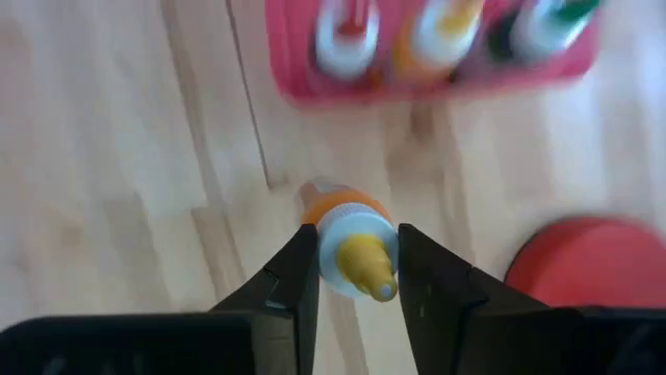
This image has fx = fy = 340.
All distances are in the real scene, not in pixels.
Measured point to point, the spot at 533,123 and the spot at 127,243 are 31.3 centimetres apart.
The distance of the spot at 59,284 from the spot at 253,285 is about 24.5 centimetres.
Looking through the camera, the spot at 97,266 is about 23.5 centimetres away.
The spot at 74,75 sits 22.5 centimetres from the camera.
